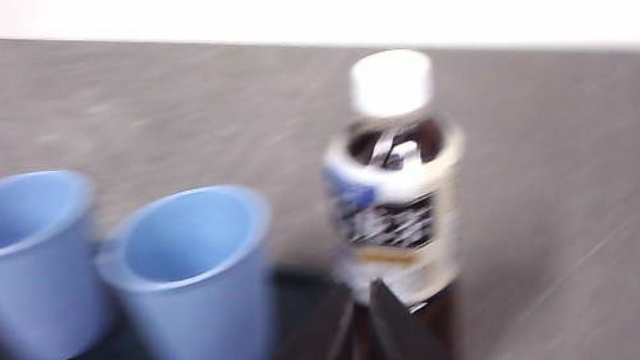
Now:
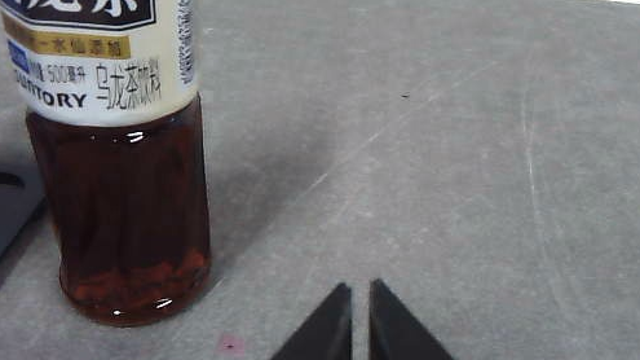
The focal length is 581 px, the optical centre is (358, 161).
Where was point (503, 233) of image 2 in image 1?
out of view
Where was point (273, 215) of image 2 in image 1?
[509, 327]
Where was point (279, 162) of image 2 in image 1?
[512, 271]
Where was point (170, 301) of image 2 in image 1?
out of view
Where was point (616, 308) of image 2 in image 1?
out of view
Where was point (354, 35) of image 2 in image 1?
[579, 122]
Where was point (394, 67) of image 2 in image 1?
[621, 160]
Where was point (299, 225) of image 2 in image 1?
[532, 339]
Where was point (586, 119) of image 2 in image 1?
out of view
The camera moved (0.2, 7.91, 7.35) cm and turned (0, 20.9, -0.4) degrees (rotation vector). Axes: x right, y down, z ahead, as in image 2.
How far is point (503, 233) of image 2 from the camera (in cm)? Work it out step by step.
Same point in image 1: out of view, so can't triangulate
Depth by eye ≈ 32.6 cm
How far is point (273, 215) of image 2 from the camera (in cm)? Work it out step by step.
Same point in image 1: (509, 327)
Lens distortion: small
Corrected for the turn = (509, 327) rotated by (0, -20.9, 0.4) degrees = (292, 323)
Disparity in y = 323 − 215 = 108 px
Pixels from centre = 323 − 161 = 162 px
Depth = (focal length × move down − pixels from centre × move ahead) ÷ disparity = (581 × 7.91 − 162 × 7.35) ÷ 108 = (4595.71 − 1190.7) ÷ 108 = 3405.01 ÷ 108 = 31.5 cm
